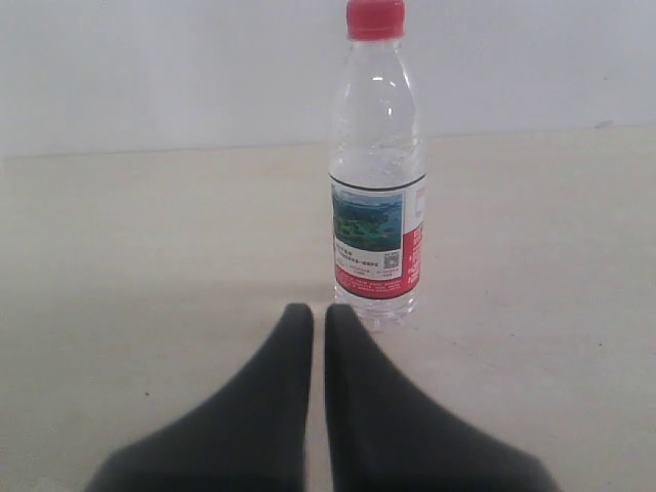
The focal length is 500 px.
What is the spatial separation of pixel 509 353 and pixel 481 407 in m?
0.055

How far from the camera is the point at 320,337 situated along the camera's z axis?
103 millimetres

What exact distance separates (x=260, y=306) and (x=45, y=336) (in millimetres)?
176

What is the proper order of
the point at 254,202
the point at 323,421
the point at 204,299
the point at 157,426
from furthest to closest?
1. the point at 254,202
2. the point at 204,299
3. the point at 157,426
4. the point at 323,421

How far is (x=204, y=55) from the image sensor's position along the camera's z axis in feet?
2.102

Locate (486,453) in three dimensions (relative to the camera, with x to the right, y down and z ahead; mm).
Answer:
(18, 26, 58)

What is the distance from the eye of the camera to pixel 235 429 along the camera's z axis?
62mm

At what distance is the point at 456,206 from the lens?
545 mm

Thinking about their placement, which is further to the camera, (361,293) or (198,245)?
(198,245)

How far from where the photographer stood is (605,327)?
0.377 metres

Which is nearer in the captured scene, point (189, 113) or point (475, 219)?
point (475, 219)

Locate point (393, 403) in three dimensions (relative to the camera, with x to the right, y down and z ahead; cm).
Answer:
(1.0, 2.6, 7.2)

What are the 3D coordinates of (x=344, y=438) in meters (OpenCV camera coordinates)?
(0.002, 0.028, 0.065)

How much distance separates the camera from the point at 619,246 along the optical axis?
462mm

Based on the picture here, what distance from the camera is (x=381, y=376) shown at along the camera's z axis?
82 mm

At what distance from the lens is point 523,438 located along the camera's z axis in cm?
30.6

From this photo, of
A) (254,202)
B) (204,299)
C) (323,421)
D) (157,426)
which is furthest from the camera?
(254,202)

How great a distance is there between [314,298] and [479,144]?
0.369 meters

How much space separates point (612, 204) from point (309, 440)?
398 millimetres

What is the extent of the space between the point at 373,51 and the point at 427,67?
0.392 meters

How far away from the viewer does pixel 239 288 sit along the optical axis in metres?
0.450

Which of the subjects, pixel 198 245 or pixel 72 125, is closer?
pixel 198 245

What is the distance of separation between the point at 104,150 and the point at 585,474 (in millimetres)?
677
